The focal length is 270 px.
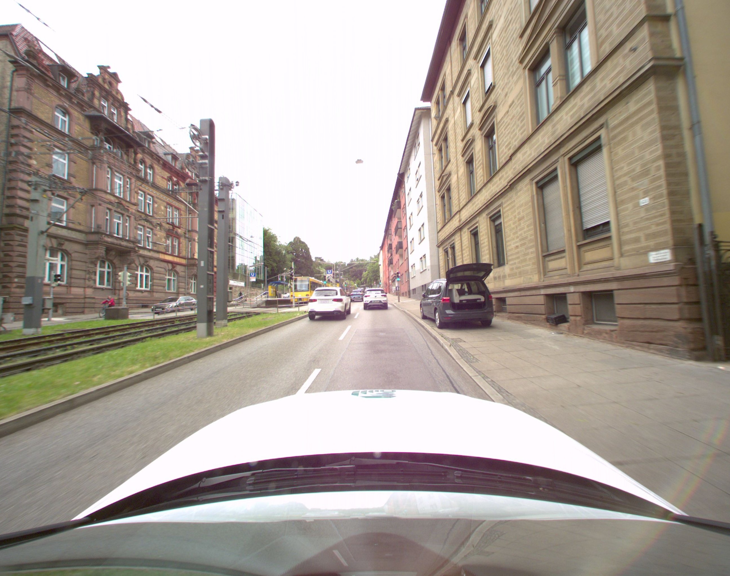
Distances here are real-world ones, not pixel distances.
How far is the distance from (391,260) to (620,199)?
148ft

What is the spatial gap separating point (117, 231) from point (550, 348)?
1362 inches

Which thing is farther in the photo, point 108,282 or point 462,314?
point 108,282

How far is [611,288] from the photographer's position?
5757mm

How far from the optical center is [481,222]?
12.2m

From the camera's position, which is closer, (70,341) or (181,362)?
(181,362)

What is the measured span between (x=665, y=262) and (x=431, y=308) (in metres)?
6.08

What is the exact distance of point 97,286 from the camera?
79.0 ft

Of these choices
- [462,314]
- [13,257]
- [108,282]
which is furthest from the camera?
[108,282]

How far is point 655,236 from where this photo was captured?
193 inches

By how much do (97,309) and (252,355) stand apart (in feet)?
88.7

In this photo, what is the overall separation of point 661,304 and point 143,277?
3818 centimetres

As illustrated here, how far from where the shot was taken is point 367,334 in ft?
29.9

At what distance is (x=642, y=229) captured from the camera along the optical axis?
5136mm

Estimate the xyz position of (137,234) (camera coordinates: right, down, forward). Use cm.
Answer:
(-2457, -544, 2890)

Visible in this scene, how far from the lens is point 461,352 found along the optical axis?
6096 mm

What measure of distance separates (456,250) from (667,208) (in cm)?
1085

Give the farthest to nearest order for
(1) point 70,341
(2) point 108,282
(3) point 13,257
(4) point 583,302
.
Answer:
(2) point 108,282 → (3) point 13,257 → (1) point 70,341 → (4) point 583,302

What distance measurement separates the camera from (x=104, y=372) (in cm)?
470

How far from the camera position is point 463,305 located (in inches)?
383

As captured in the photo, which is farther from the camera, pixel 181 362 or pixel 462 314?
pixel 462 314

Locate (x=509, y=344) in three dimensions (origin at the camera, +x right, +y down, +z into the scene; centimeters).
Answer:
(326, 135, 640)

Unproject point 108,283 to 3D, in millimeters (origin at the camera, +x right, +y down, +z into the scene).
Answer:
(-24231, -238, 25269)
